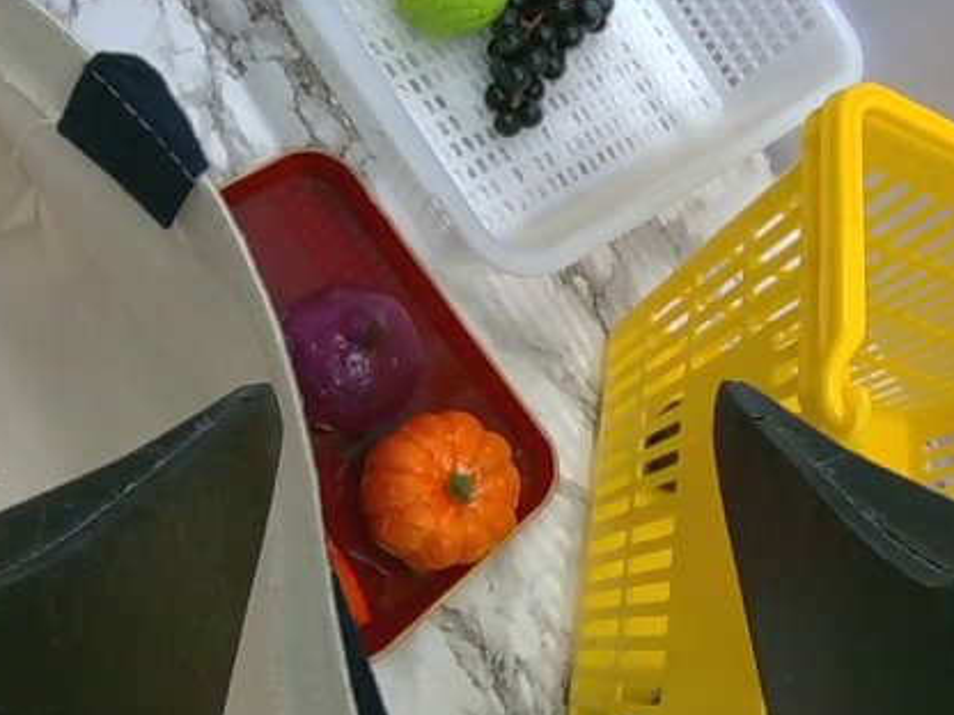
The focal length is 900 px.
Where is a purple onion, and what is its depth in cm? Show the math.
Position in the image: (356, 358)
Edge pixels: (338, 287), (378, 424)
Apparent span = sqrt((378 - 338)^2 + (424 - 287)^2) = 143 px
Physical span ≈ 7.0 cm
Distance from the camera = focal length * physical span / apparent span = 900 * 7.0 / 143 = 44.1 cm
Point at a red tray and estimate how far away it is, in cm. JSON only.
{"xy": [283, 228], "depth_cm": 49.3}
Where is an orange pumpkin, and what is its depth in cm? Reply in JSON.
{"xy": [443, 489], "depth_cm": 43.3}
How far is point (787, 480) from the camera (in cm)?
10.9
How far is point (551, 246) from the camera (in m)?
0.446
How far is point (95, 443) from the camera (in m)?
0.411
